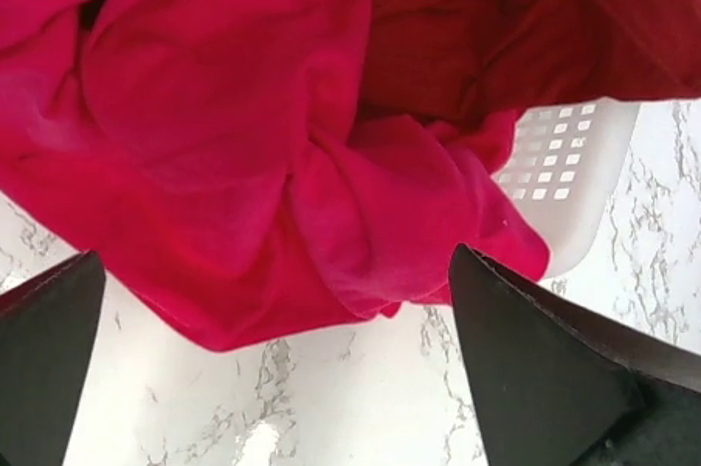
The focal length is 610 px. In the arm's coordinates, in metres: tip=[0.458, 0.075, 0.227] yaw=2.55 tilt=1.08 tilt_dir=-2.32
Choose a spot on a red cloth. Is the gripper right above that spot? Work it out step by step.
Red cloth: pixel (514, 14)
Where the gripper would land: (176, 287)
Offset right in the image ≈ 0.188 m
Offset up in the image ≈ 0.160 m
Image right, in the arm's axes = (cos(yaw), sin(yaw)) = (cos(2.55), sin(2.55)) = (-0.830, 0.558)
Image up, in the arm's axes = (-sin(yaw), cos(yaw)) = (-0.558, -0.830)
Move = offset right × image right + offset up × image up = 0.188 × (-0.830, 0.558) + 0.160 × (-0.558, -0.830) = (-0.245, -0.028) m
Goal = tip + move = (0.458, 0.075) + (-0.245, -0.028) = (0.213, 0.047) m
Length of the move = √((-0.245)² + (-0.028)²) = 0.247 m
Lined up (within 0.02 m)? 0.247 ≥ 0.02, so no
